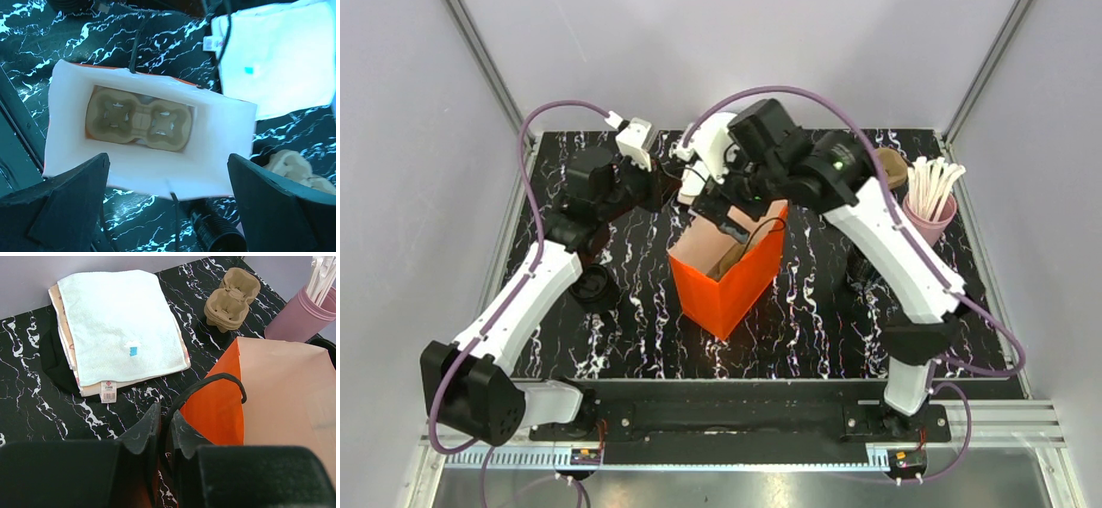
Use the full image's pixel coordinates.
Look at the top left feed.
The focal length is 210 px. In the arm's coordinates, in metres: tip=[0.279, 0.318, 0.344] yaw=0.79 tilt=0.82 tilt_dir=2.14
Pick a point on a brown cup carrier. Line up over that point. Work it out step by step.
Brown cup carrier: at (137, 118)
Going straight down, the gripper lands at: (136, 127)
Offset right in the image ≈ 0.001 m
Offset up in the image ≈ 0.018 m
Image right, in the arm's axes = (cos(yaw), sin(yaw)) = (cos(0.79), sin(0.79)) = (0.704, 0.710)
Image up, in the arm's axes = (-sin(yaw), cos(yaw)) = (-0.710, 0.704)
Move = offset right × image right + offset up × image up = 0.001 × (0.704, 0.710) + 0.018 × (-0.710, 0.704) = (-0.012, 0.013) m
Goal = tip + move = (0.279, 0.318) + (-0.012, 0.013) = (0.267, 0.331) m
Length of the move = √((-0.012)² + 0.013²) = 0.018 m
Lined up already (within 0.02 m)? 0.018 < 0.02, so yes
